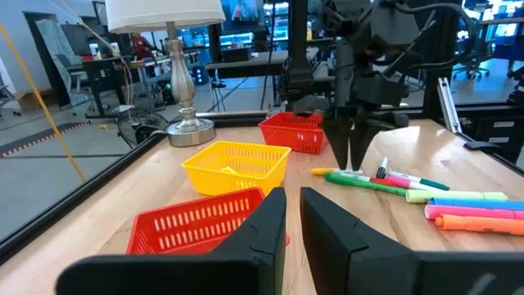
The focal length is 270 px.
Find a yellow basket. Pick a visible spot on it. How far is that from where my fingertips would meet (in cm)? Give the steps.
Where the fingertips would meet: pixel (288, 196), depth ≈ 11.0 cm
Yellow basket: pixel (254, 165), depth ≈ 49.7 cm
Ahead = object depth − fingertip depth = 49.7 − 11.0 = 38.7 cm
Right of the fingertips ≈ -2.9 cm
Down from the fingertips ≈ 0.9 cm
Distance = √(ahead² + right² + down²) = √(38.7² + (-2.9)² + 0.9²) = 38.8 cm
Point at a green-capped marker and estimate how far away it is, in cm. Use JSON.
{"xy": [333, 177], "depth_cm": 45.2}
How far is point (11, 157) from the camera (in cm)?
326.2
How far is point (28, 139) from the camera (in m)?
3.815
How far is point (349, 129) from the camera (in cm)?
39.8
